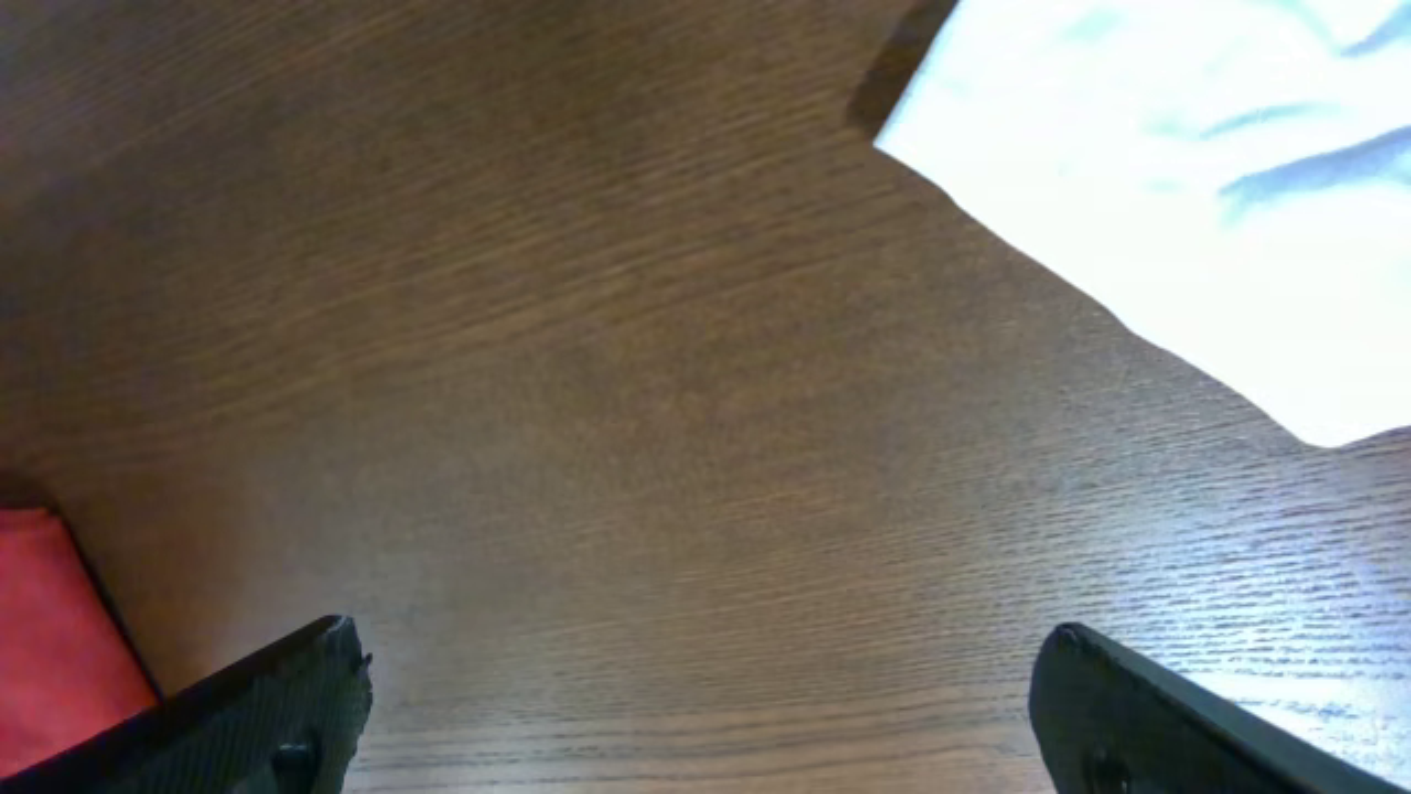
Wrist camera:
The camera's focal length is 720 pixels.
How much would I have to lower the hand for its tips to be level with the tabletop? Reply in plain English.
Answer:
The drop is 0.130 m.
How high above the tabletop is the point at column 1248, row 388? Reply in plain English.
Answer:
It's 0.000 m up.
